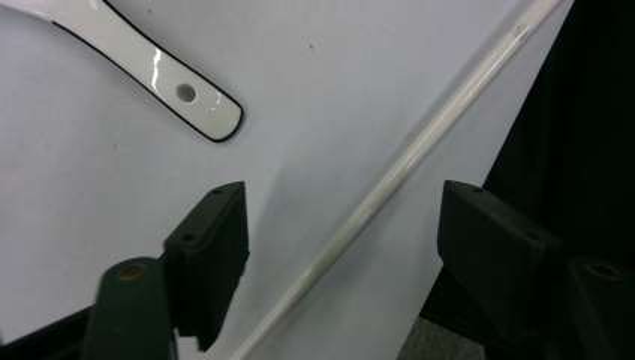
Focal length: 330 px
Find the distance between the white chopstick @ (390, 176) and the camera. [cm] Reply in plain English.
The white chopstick @ (390, 176) appears at a camera distance of 12.9cm.
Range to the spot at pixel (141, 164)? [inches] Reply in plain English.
The estimated depth of the spot at pixel (141, 164) from the camera is 5.0in.
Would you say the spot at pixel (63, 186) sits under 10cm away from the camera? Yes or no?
No.
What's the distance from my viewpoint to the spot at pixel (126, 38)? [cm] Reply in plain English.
The spot at pixel (126, 38) is at a depth of 11.4cm.
